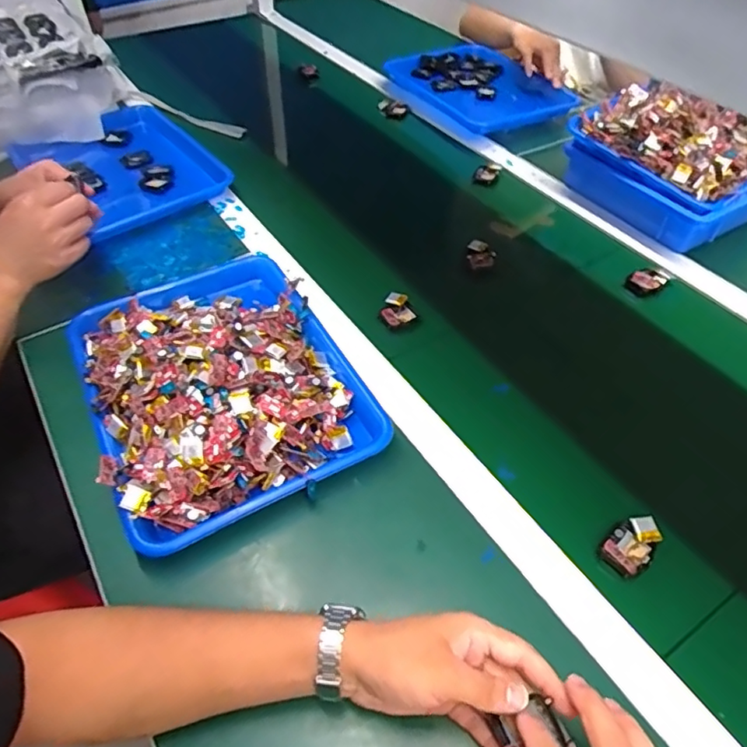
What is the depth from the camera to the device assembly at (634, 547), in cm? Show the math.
Opposite edges: (654, 520), (612, 568)
Physical span parallel to the image plane ≈ 5.5 cm
Span in the image = √((654 - 612)² + (568 - 520)²) = 64 px
Focal length ≈ 560 px
Distance from the camera = focal length · physical span / span in the image = 560 · 5.5 / 64 = 48.1 cm
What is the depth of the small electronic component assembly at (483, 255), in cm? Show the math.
Opposite edges: (478, 239), (478, 271)
Physical span parallel to the image plane ≈ 4.2 cm
Span in the image = 271 - 239 = 32 px
Distance from the camera = focal length · physical span / span in the image = 560 · 4.2 / 32 = 73.5 cm
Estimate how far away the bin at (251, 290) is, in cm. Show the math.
Opposite edges: (122, 527), (379, 402)
Physical span parallel to the image plane ≈ 29.9 cm
Span in the image = √((379 - 122)² + (527 - 402)²) = 286 px
Distance from the camera = focal length · physical span / span in the image = 560 · 29.9 / 286 = 58.5 cm
